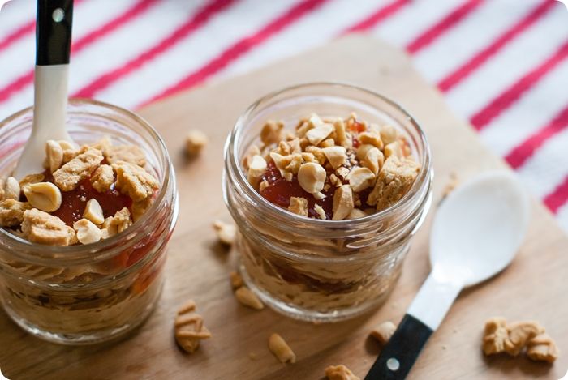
What size is the glass jar rim located at (312,221) along its longest edge? No need to be exact. 7 centimeters
What is the longest measurement of the cookie crumb located at (189,328)? No need to be exact. 2 centimeters
what is distance between the peanut half located at (43,196) and the cookie crumb located at (189,328)
No need to be exact. 7 centimeters
